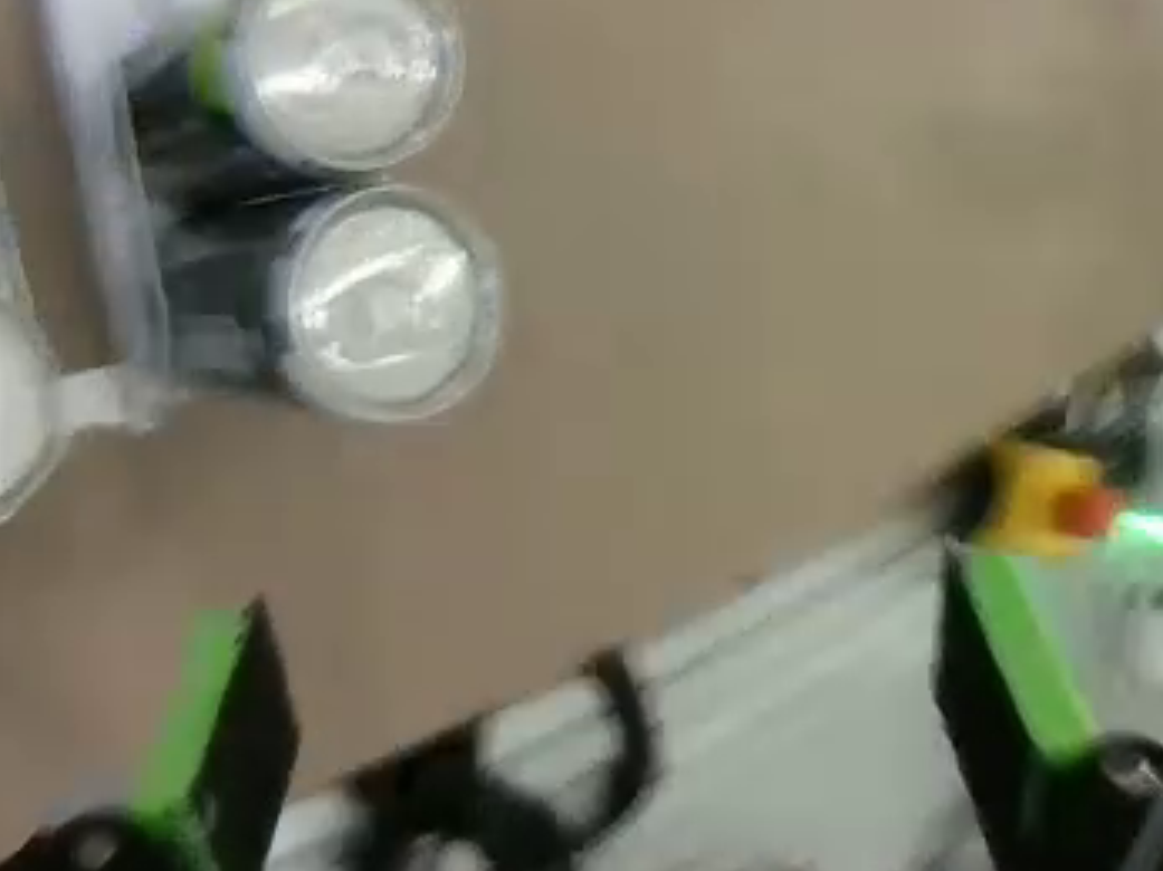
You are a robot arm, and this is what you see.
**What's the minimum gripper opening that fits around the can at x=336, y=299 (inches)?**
2in

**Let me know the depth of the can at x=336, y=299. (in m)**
0.27m

